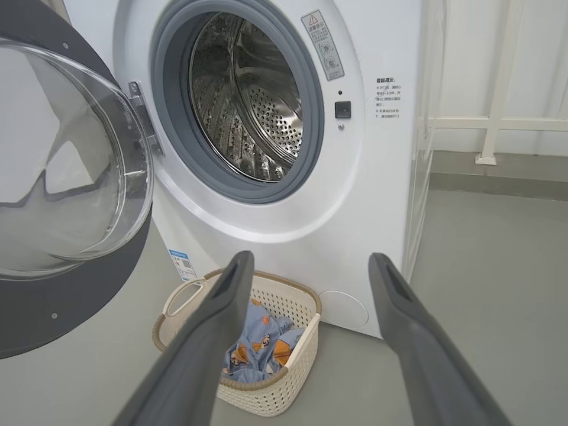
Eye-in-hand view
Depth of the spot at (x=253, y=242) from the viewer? 23.0 in from the camera.
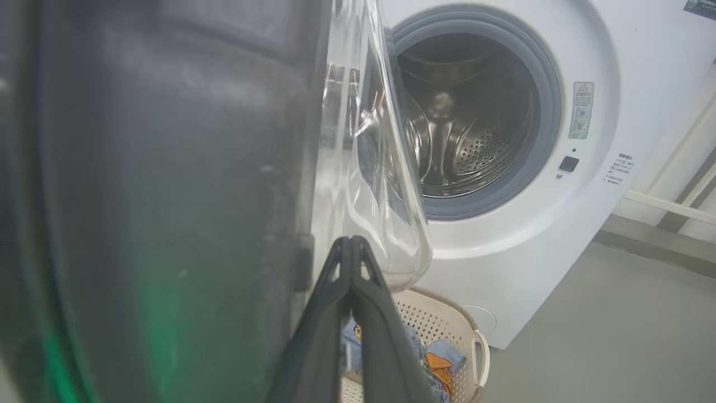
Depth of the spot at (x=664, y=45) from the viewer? 12.5 in from the camera.
